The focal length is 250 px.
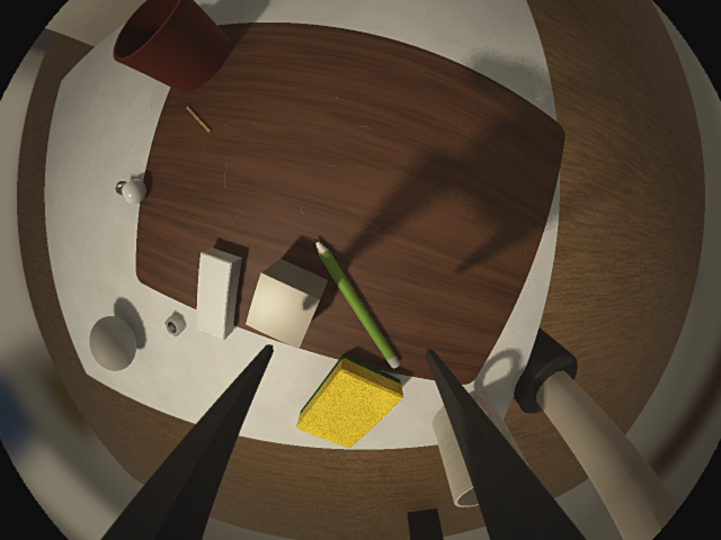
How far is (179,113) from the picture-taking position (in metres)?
0.15

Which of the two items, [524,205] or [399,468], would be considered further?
[399,468]

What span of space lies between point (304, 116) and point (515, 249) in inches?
7.99

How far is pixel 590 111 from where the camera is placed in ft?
2.36

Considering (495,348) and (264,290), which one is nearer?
(264,290)

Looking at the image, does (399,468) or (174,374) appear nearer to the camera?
(174,374)

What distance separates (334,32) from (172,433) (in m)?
2.50

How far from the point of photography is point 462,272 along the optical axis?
190 millimetres

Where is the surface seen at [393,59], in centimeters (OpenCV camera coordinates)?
(2.6, -16.7, 14.5)

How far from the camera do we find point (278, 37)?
13.7cm

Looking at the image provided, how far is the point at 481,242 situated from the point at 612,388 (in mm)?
2737

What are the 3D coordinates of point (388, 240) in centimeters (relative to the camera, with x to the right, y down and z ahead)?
(2.1, -2.2, 18.4)

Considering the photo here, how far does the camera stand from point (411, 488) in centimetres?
143.1

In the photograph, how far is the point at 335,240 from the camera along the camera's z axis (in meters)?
0.18

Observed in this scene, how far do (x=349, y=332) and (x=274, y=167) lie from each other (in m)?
0.15

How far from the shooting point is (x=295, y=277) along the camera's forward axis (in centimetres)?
16.7

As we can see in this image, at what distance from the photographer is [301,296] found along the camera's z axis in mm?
152
